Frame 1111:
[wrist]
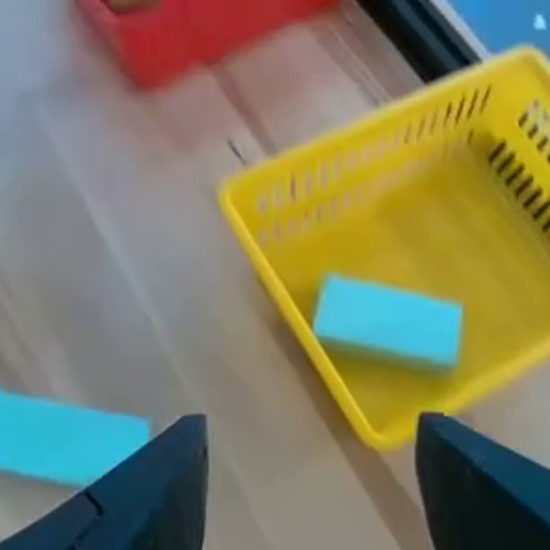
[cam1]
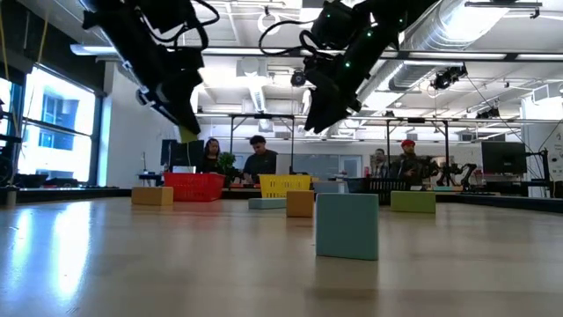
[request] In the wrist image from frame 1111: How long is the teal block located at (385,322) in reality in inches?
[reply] roughly 2.4 inches
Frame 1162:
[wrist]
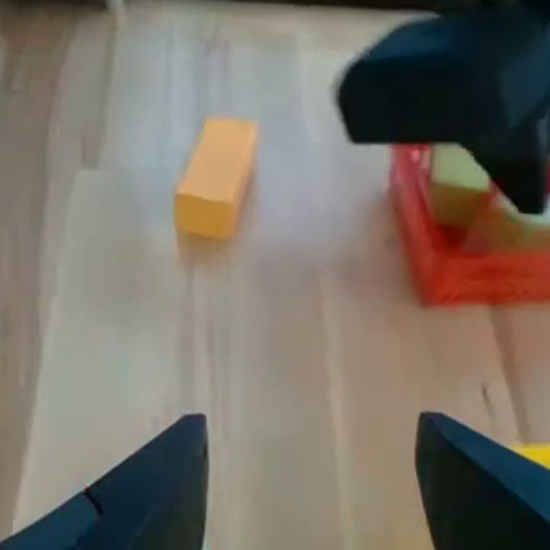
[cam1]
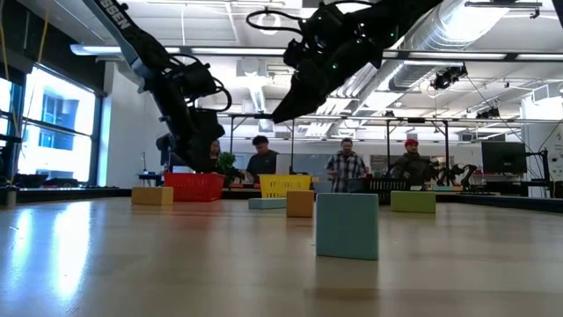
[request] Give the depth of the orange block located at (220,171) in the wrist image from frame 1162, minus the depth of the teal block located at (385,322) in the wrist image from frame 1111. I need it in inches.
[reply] 2.2 inches
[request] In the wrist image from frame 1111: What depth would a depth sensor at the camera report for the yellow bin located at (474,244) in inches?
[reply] roughly 11.1 inches
